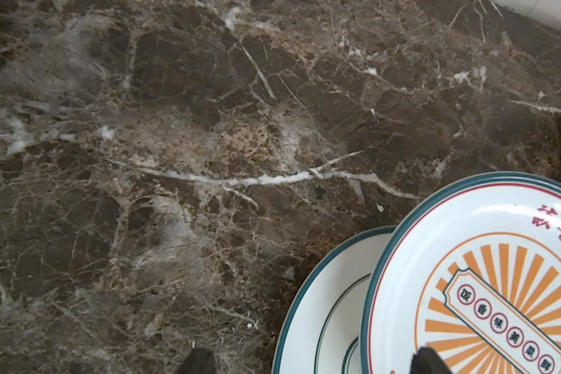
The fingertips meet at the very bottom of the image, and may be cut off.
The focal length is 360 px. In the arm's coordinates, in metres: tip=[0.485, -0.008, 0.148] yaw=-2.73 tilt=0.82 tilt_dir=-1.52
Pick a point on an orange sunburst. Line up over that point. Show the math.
Orange sunburst: at (509, 326)
Going straight down, the gripper lands at: (228, 320)
Offset right in the picture ≈ 0.159 m
Offset up in the picture ≈ -0.005 m
Picture right, in the arm's axes = (cos(yaw), sin(yaw)) = (cos(-2.73), sin(-2.73)) = (-0.916, -0.400)
Picture up, in the arm's axes = (-sin(yaw), cos(yaw)) = (0.400, -0.916)
Move = offset right · picture right + offset up · picture up = 0.159 · (-0.916, -0.400) + (-0.005) · (0.400, -0.916) = (-0.148, -0.059) m
New position = tip + move = (0.485, -0.008) + (-0.148, -0.059) = (0.337, -0.067) m
Distance to move = √((-0.148)² + (-0.059)²) = 0.159 m
Lined up before the move (within 0.02 m)? 0.159 ≥ 0.02, so no
